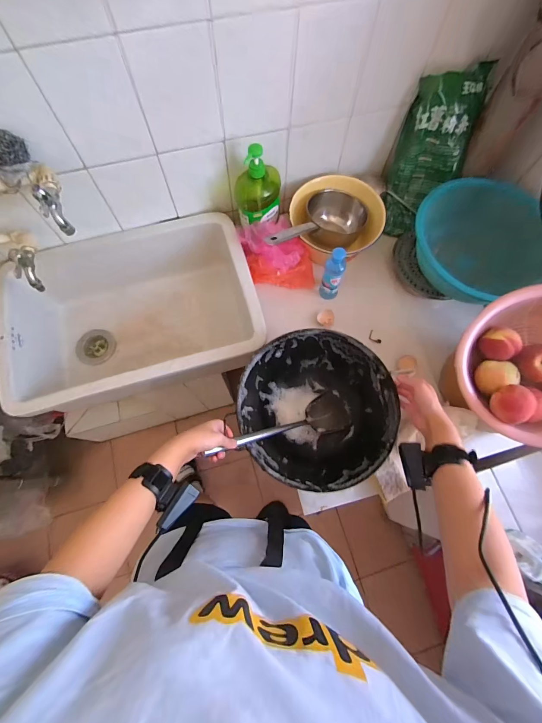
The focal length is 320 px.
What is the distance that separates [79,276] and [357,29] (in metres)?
0.806

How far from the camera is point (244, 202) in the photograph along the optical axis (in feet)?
2.422

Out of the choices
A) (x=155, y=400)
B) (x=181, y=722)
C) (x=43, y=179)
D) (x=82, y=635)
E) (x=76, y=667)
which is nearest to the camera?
(x=181, y=722)

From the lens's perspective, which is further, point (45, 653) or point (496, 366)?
point (496, 366)

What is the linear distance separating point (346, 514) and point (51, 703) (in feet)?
4.180

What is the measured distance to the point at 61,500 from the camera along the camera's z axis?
50.54 inches

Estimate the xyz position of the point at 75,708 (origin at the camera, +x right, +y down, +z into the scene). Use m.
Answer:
(-0.120, 0.213, 0.194)

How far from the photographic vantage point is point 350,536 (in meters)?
1.289

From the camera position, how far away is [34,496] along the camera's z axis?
1198 mm

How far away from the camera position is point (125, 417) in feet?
3.917

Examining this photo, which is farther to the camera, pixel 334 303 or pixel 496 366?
pixel 334 303

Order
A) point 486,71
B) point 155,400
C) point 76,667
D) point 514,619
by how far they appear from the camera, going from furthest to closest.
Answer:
point 155,400
point 486,71
point 514,619
point 76,667

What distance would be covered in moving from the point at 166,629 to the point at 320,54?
870 mm

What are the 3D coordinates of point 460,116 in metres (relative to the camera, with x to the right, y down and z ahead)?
(0.417, -0.539, 0.698)

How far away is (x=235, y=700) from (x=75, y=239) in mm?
923

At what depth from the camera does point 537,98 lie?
0.622 metres

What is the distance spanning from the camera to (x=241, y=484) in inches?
51.15

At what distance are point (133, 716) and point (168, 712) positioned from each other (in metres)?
0.021

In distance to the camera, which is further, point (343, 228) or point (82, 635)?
point (343, 228)

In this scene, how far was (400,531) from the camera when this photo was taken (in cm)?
123.4

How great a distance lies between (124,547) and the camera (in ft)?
1.310

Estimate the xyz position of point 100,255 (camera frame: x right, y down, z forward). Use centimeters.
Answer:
(-45.7, -28.5, 85.1)

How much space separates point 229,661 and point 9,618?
0.589 feet
